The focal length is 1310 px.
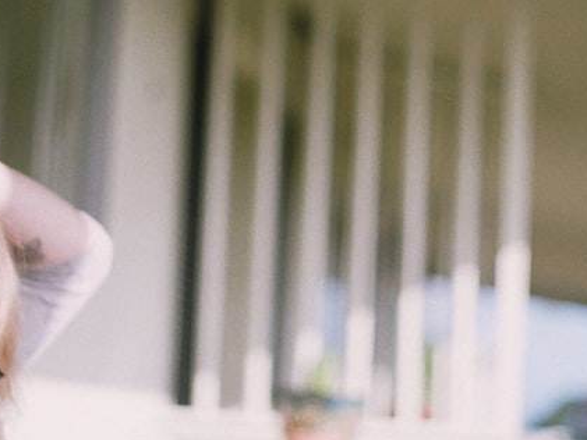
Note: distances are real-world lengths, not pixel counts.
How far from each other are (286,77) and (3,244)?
638 centimetres

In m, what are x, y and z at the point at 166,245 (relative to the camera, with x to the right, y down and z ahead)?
(-0.49, 0.10, 5.05)

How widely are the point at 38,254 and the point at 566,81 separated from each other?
5301 mm

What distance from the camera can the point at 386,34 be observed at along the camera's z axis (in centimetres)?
652

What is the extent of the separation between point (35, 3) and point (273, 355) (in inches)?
147

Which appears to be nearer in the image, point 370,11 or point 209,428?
point 209,428

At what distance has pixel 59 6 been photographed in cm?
401

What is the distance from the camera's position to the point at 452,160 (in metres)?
8.54

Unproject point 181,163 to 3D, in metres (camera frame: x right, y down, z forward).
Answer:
(-0.45, -0.23, 5.31)

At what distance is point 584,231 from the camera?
11.0m

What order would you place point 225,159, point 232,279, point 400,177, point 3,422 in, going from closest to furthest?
point 3,422, point 225,159, point 232,279, point 400,177

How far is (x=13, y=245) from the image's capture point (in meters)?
1.63

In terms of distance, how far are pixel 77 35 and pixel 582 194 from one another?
19.3 ft

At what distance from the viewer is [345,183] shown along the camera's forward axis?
963cm

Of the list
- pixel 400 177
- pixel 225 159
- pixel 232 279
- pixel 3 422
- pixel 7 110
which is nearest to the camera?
pixel 3 422

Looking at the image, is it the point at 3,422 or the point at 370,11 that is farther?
the point at 370,11

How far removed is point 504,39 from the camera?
638 centimetres

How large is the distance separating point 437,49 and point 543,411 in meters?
10.5

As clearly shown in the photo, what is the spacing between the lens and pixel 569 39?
234 inches

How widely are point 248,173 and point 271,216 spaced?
2.53 m

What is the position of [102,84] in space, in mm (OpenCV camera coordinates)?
(-614, -437, 4191)

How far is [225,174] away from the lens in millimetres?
4987

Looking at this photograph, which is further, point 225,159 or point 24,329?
point 225,159
